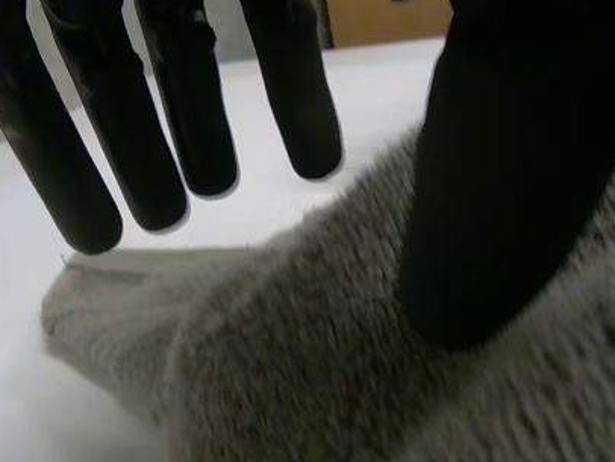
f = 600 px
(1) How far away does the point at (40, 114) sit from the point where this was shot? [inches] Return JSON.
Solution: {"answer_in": 4.7}
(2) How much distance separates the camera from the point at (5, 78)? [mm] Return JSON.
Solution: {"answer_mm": 114}
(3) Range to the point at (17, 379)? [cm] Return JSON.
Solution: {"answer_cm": 22.3}
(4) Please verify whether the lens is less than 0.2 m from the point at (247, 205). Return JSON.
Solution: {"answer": false}
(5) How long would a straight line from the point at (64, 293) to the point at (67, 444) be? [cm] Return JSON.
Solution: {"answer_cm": 10.2}
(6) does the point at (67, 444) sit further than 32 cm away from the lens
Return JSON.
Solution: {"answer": false}
